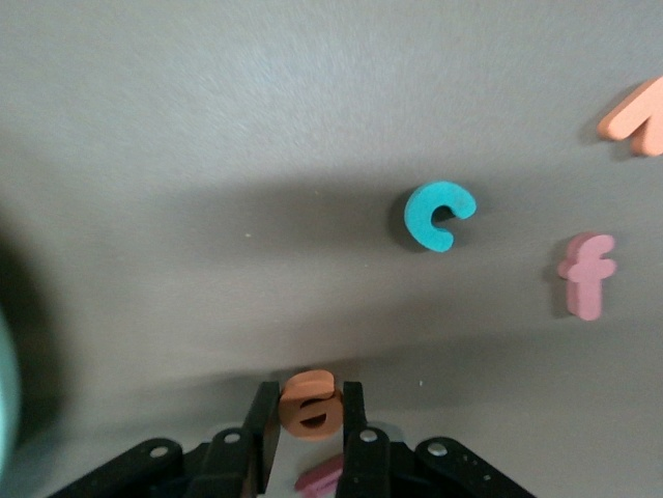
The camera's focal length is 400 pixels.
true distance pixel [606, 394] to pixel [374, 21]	17.5cm
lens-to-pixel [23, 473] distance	17.3cm
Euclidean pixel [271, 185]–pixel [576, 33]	11.7cm
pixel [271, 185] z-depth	14.7cm
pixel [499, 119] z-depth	14.2cm
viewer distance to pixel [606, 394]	16.9cm
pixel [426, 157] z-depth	14.5cm
